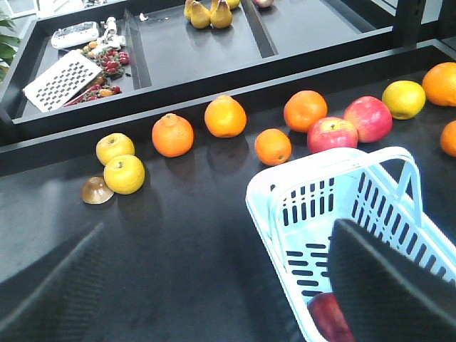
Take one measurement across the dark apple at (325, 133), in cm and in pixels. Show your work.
Real size: about 9.0 cm
Edge pixels: (307, 136), (356, 130)
Size in the image = sqrt((356 - 307)^2 + (136 - 130)^2) = 49 px
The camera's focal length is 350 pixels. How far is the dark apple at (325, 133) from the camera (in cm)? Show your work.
Distance = focal length * real size / size in the image = 350 * 9.0 / 49 = 64.3 cm
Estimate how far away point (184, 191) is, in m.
0.719
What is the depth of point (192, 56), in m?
1.115
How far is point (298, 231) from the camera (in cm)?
60.6
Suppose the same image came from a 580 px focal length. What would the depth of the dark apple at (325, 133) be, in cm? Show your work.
Distance = focal length * real size / size in the image = 580 * 9.0 / 49 = 106.5 cm
